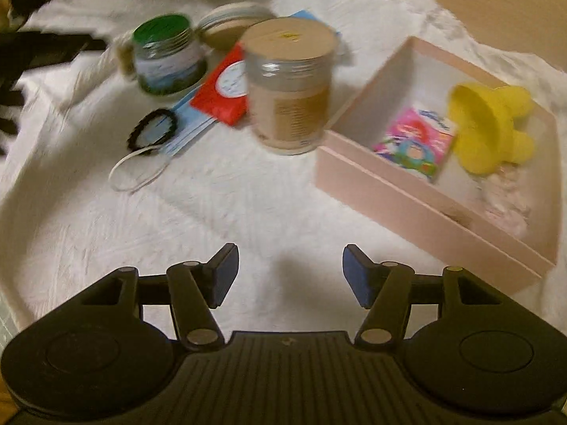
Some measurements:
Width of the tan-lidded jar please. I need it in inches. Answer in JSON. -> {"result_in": 2.8}
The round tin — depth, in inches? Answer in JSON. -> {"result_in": 11.8}
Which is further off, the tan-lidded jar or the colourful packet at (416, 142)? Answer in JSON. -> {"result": "colourful packet"}
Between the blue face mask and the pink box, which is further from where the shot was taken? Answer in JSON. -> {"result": "blue face mask"}
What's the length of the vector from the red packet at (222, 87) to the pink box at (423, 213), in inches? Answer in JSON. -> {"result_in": 9.0}
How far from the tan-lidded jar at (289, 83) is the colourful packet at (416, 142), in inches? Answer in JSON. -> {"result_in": 5.4}
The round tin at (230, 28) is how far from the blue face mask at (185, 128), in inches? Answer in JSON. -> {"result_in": 5.0}
